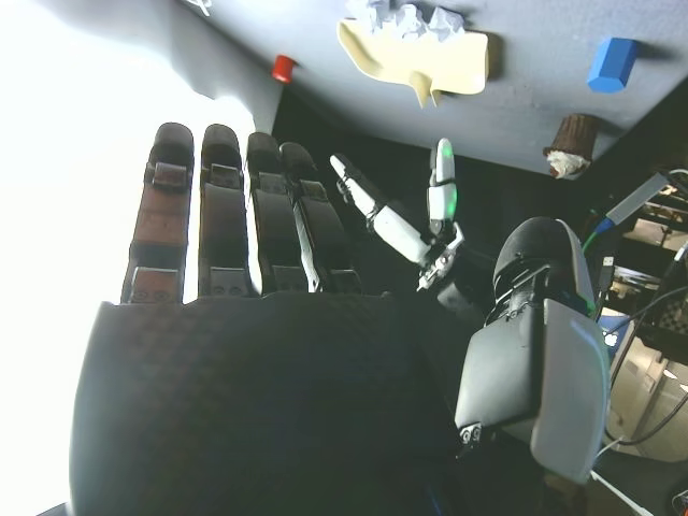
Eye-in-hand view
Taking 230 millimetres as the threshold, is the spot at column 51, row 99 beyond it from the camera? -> Yes
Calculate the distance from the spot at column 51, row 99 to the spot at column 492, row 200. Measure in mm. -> ~773 millimetres
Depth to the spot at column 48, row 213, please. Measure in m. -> 0.433 metres from the camera.
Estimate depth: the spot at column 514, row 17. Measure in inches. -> Somewhere near 12.0 inches.
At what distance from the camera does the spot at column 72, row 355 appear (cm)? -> Roughly 48.7 centimetres.
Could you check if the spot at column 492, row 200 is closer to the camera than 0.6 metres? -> No
